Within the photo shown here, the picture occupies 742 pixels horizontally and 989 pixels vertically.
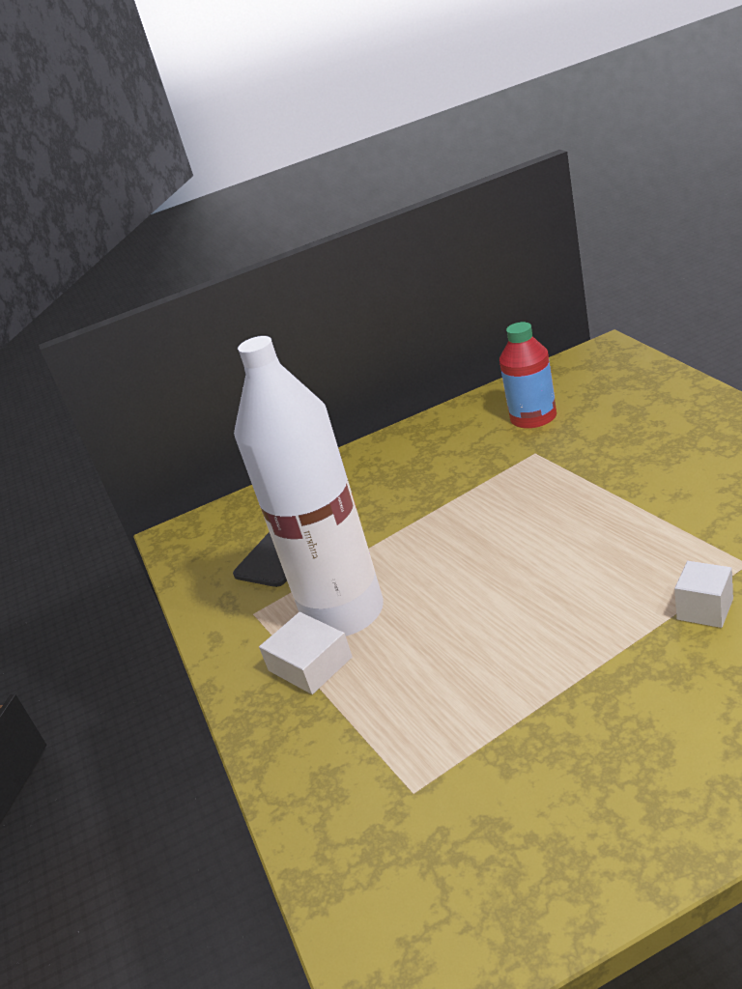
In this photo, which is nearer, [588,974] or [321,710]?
[588,974]

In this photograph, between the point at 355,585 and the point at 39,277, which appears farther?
the point at 39,277

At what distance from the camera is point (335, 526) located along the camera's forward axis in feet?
2.983

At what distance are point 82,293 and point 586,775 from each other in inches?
151.96

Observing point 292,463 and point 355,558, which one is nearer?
point 292,463

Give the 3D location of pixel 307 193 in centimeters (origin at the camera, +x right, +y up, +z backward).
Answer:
(-30.6, 145.4, -464.4)

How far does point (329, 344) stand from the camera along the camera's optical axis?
1322 millimetres

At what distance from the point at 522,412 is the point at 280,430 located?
0.455 meters

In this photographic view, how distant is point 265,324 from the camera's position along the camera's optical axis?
127.3 cm

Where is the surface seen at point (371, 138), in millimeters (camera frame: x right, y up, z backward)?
(3, 1947, -5257)

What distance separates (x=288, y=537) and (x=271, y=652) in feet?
0.376

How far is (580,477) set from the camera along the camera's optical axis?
1.105 meters

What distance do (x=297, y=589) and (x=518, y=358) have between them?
1.391ft

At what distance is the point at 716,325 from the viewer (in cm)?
259.6

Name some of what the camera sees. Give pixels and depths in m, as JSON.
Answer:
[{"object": "box", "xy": [305, 652], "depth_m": 0.915}]

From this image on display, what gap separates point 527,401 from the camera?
119.8cm

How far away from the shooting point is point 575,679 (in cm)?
85.3

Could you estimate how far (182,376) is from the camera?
1.260m
